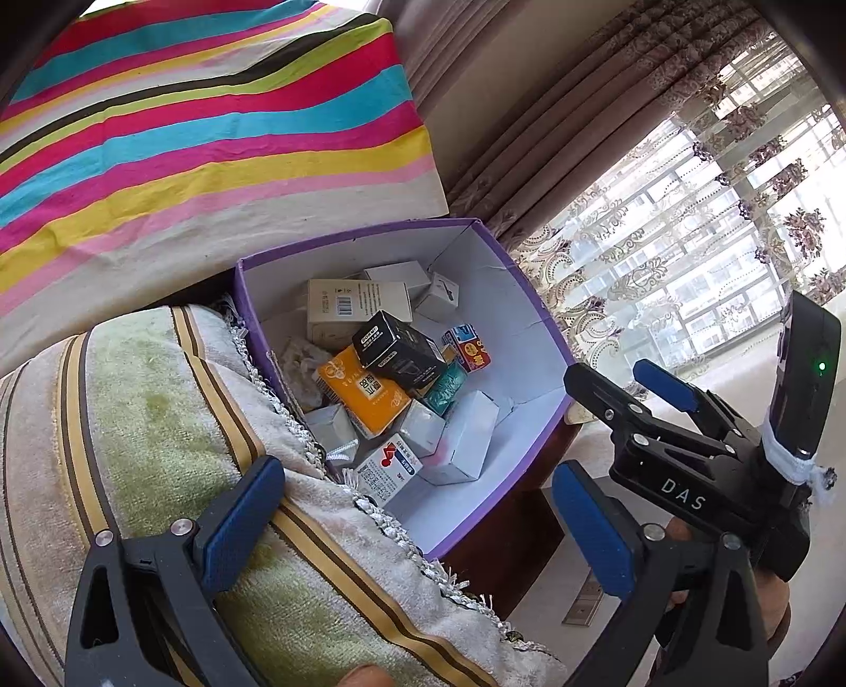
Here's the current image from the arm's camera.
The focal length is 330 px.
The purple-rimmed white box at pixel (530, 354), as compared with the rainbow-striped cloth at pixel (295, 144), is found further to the right in the image.
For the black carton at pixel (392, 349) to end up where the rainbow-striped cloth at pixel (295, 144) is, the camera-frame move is 108 mm to the left, 219 mm up and 11 mm forward.
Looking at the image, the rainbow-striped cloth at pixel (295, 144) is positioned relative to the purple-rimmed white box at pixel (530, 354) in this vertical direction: up.
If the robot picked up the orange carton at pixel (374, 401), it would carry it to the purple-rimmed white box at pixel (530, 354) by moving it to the right in the frame.
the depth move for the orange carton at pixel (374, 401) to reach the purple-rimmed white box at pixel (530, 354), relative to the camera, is farther
